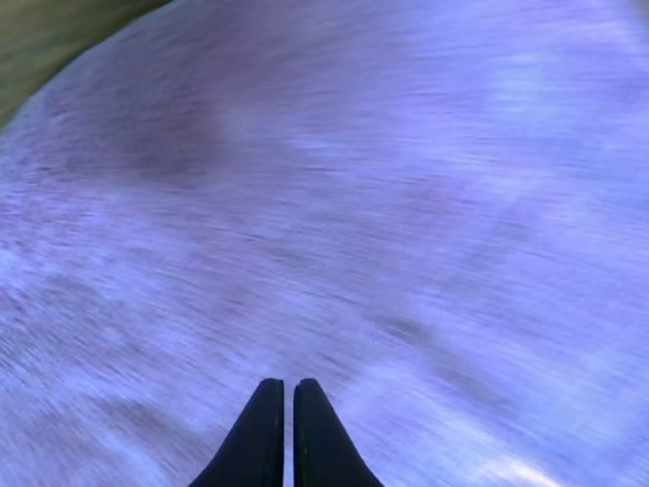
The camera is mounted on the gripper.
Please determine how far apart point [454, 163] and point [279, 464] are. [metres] 0.132m
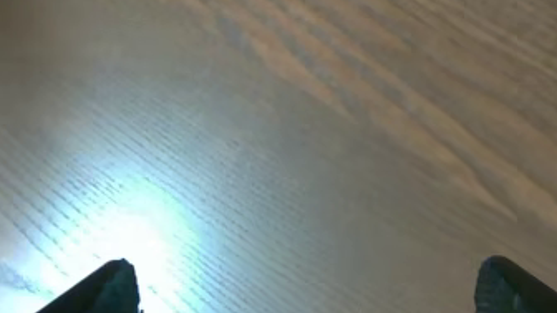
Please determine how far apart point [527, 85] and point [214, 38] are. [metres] 0.185m
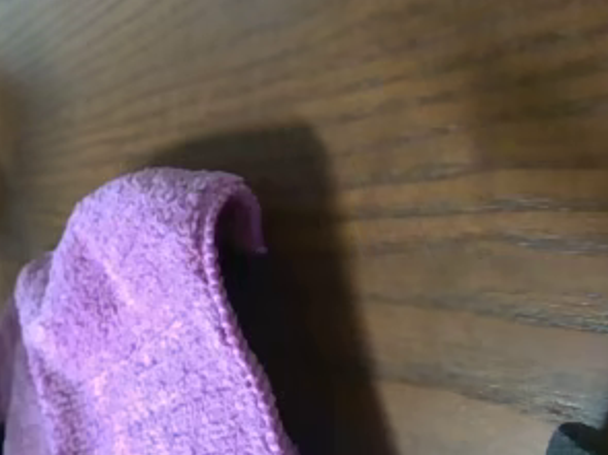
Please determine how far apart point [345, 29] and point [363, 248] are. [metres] 0.044m
